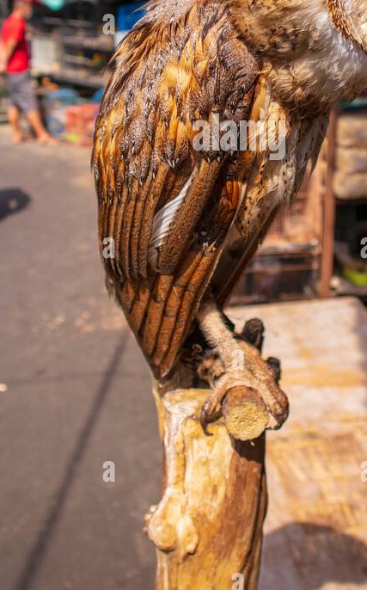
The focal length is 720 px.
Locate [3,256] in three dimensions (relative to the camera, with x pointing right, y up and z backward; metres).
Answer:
(-1.66, 0.37, -6.86)

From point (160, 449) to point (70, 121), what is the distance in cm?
743

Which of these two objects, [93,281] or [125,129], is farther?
[93,281]

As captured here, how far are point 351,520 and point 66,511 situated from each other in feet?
5.32

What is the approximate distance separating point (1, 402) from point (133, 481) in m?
1.16

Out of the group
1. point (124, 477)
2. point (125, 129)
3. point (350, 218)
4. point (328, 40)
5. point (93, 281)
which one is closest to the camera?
point (328, 40)

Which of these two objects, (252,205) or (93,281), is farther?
(93,281)

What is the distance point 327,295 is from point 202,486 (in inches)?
138

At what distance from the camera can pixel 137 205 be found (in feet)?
5.77

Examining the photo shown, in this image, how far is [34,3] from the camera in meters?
12.7

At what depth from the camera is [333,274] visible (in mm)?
5333

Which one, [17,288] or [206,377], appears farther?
[17,288]

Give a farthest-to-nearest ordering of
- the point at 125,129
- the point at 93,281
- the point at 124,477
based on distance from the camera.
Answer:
the point at 93,281
the point at 124,477
the point at 125,129

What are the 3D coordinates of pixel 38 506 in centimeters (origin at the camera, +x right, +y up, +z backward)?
(-71, -102, -385)

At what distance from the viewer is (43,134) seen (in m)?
10.7

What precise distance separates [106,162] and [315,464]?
171 centimetres

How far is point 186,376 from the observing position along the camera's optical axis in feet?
6.89

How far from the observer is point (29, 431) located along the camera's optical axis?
14.5 feet

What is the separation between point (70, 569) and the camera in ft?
11.4

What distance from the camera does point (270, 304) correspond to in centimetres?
454

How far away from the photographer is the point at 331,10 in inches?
51.2

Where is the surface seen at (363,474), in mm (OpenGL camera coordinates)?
(708, -688, -2920)

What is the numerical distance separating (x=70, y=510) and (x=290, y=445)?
51.3 inches
